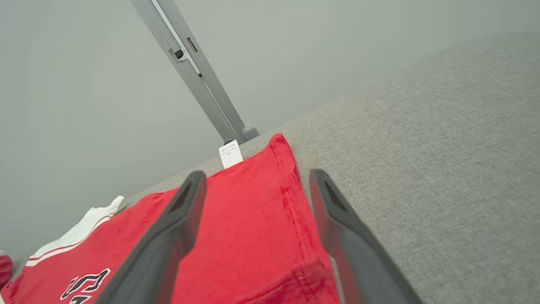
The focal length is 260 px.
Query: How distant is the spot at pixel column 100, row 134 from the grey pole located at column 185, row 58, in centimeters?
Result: 31.3 centimetres
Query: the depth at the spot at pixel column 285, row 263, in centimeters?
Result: 18.0 centimetres
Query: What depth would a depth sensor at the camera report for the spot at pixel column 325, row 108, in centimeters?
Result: 36.3 centimetres
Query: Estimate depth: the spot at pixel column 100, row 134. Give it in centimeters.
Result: 65.6 centimetres
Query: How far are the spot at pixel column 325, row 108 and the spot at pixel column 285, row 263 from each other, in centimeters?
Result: 23.7 centimetres
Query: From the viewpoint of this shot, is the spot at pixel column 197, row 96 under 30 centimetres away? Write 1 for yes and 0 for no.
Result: 0
